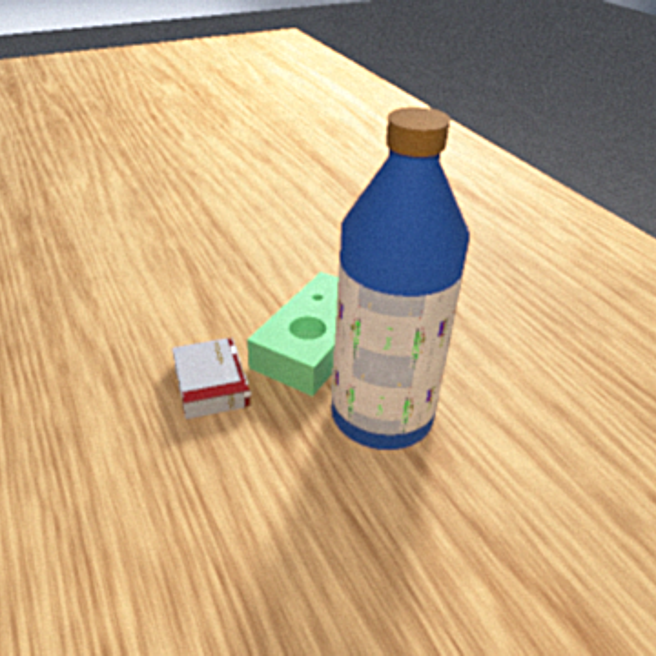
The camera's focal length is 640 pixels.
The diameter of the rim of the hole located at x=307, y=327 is 0.03 meters.
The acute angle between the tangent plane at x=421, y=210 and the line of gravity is 29°.
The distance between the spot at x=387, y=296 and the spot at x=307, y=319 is 0.14 meters.
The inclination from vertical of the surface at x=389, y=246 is 29°.
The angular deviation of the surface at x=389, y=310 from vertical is 0°.
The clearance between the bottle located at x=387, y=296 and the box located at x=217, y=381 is 0.05 meters.
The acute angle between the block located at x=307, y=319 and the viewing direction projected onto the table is 28°.
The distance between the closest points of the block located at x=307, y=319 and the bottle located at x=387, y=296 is 0.01 meters.
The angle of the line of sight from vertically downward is 51°.
